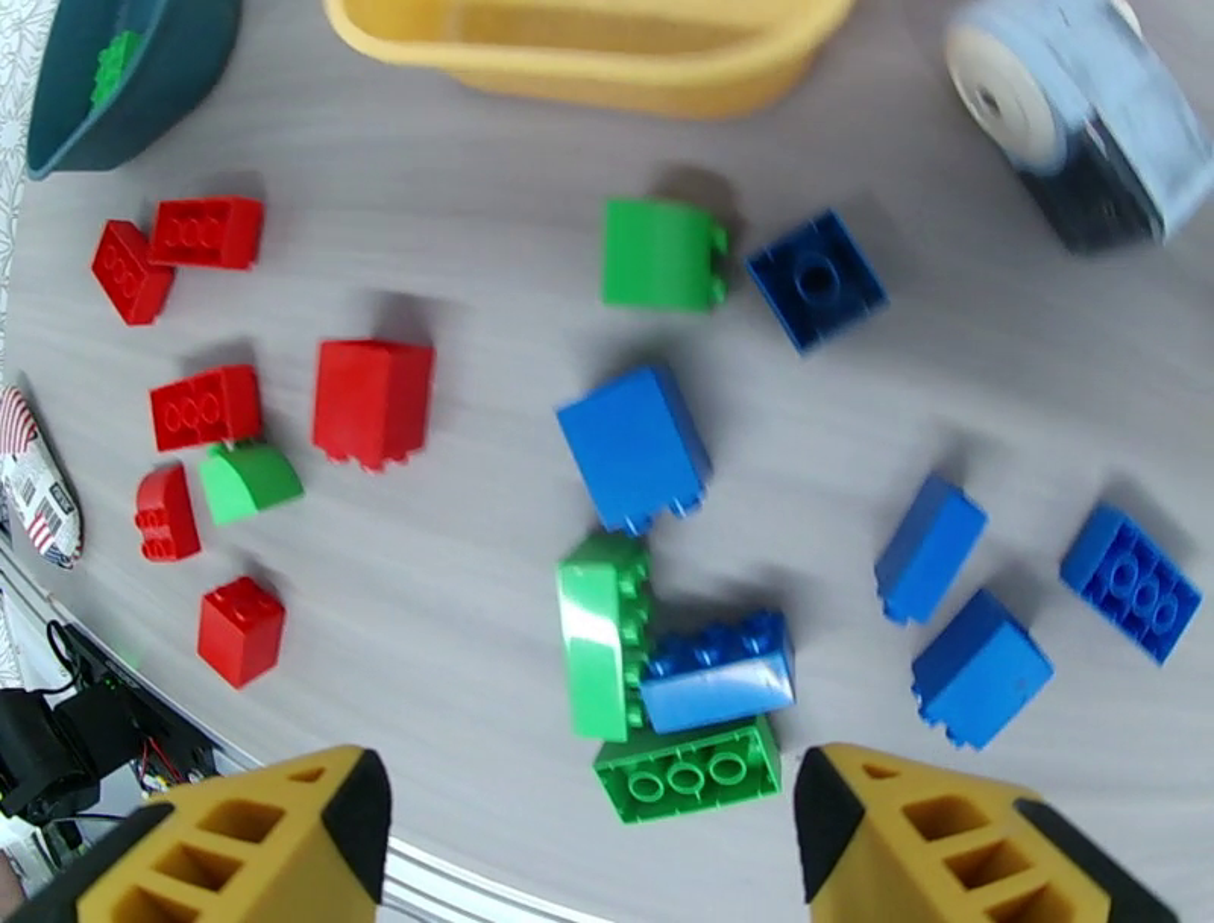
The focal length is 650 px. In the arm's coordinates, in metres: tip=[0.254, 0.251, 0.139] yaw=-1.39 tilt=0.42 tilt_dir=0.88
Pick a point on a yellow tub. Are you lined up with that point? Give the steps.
Yellow tub: pixel (676, 69)
Spot straight below the gripper: (716, 557)
Gap right in the image ≈ -0.001 m
Gap up in the image ≈ 0.133 m
Image right, in the arm's axes = (cos(yaw), sin(yaw)) = (cos(-1.39), sin(-1.39)) = (0.180, -0.984)
Image up, in the arm's axes = (-sin(yaw), cos(yaw)) = (0.984, 0.180)
Move = gap right × image right + gap up × image up = -0.001 × (0.180, -0.984) + 0.133 × (0.984, 0.180) = (0.131, 0.025) m
New position = tip + move = (0.254, 0.251) + (0.131, 0.025) = (0.385, 0.276) m
Distance to move = √(0.131² + 0.025²) = 0.133 m
Lined up (within 0.02 m)? 0.133 ≥ 0.02, so no
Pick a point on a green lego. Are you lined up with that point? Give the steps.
Green lego: pixel (663, 248)
Spot straight below the gripper: (716, 557)
Gap right in the image ≈ -0.013 m
Gap up in the image ≈ 0.097 m
Image right, in the arm's axes = (cos(yaw), sin(yaw)) = (cos(-1.39), sin(-1.39)) = (0.180, -0.984)
Image up, in the arm's axes = (-sin(yaw), cos(yaw)) = (0.984, 0.180)
Move = gap right × image right + gap up × image up = -0.013 × (0.180, -0.984) + 0.097 × (0.984, 0.180) = (0.093, 0.030) m
New position = tip + move = (0.254, 0.251) + (0.093, 0.030) = (0.347, 0.281) m
Distance to move = √(0.093² + 0.030²) = 0.098 m
Lined up (within 0.02 m)? 0.098 ≥ 0.02, so no
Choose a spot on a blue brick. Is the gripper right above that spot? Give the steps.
Blue brick: pixel (984, 668)
Spot straight below the gripper: (716, 557)
Gap right in the image ≈ 0.091 m
Gap up in the image ≈ -0.024 m
Image right, in the arm's axes = (cos(yaw), sin(yaw)) = (cos(-1.39), sin(-1.39)) = (0.180, -0.984)
Image up, in the arm's axes = (-sin(yaw), cos(yaw)) = (0.984, 0.180)
Move = gap right × image right + gap up × image up = 0.091 × (0.180, -0.984) + (-0.024) × (0.984, 0.180) = (-0.007, -0.094) m
New position = tip + move = (0.254, 0.251) + (-0.007, -0.094) = (0.247, 0.157) m
Distance to move = √((-0.007)² + (-0.094)²) = 0.094 m
Lined up (within 0.02 m)? 0.094 ≥ 0.02, so no
